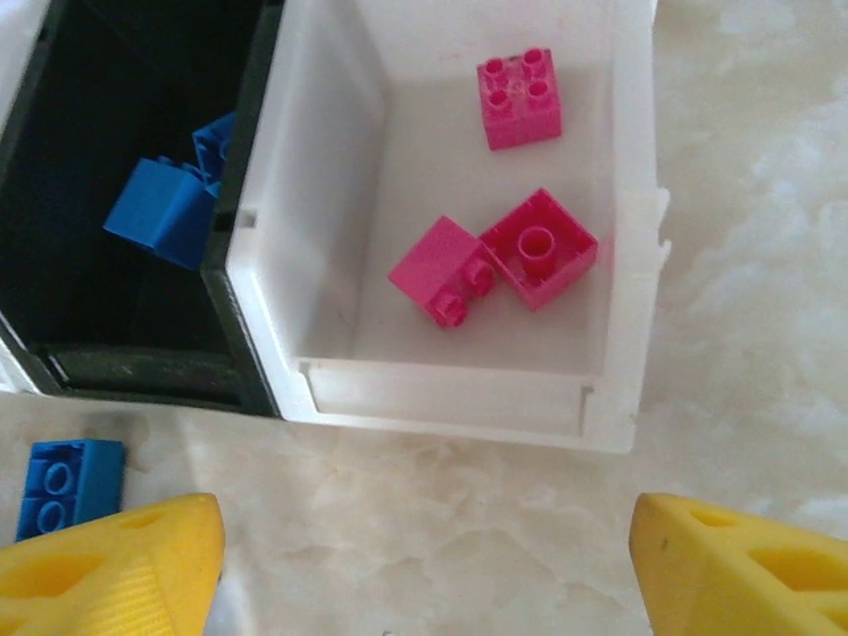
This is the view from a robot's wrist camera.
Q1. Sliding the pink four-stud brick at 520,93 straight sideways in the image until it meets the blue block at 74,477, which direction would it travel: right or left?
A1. left

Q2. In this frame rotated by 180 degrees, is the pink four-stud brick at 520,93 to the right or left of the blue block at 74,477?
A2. left

